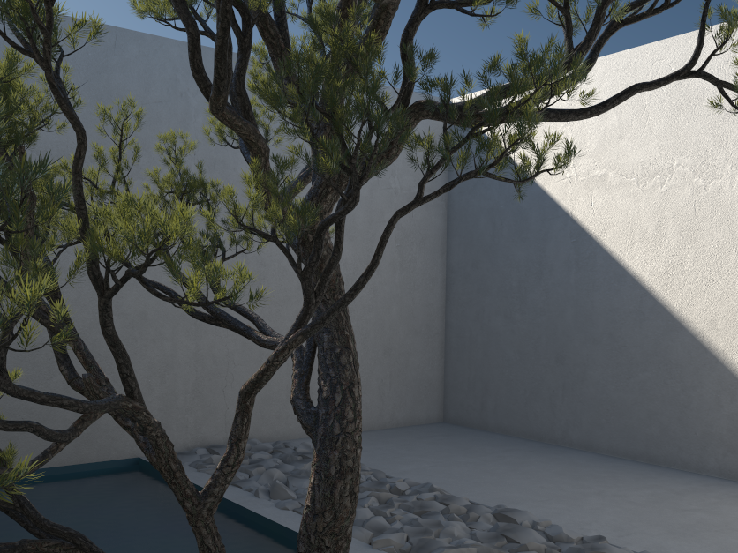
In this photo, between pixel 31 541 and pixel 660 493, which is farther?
pixel 660 493

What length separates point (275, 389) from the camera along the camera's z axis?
224 inches

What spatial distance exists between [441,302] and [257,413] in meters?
1.95

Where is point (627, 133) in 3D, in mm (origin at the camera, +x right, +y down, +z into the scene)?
(1732, -954, 5336)

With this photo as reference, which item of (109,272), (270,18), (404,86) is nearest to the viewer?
(109,272)

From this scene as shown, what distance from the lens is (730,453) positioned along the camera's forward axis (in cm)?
466

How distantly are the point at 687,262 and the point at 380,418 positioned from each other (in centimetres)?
263

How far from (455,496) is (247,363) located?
6.87ft

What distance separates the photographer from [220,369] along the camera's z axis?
5.42 m

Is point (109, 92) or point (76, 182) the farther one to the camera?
point (109, 92)

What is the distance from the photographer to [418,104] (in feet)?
7.24

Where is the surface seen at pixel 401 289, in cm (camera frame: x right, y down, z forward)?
(26, 11, 641)

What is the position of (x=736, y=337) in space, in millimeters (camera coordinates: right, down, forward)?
(2199, 366, 4667)

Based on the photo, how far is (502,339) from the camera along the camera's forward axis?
6.16 metres

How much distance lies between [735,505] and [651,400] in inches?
43.8

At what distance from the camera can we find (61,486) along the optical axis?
4.45m

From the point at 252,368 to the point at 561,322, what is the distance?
7.45 ft

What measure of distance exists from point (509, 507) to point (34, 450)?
285 centimetres

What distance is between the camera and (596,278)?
549 cm

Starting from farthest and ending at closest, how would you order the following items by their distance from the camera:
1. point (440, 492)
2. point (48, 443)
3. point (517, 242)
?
1. point (517, 242)
2. point (48, 443)
3. point (440, 492)

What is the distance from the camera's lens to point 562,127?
5773 millimetres

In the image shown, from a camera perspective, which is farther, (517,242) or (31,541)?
(517,242)

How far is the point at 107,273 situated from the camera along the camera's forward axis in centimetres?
156
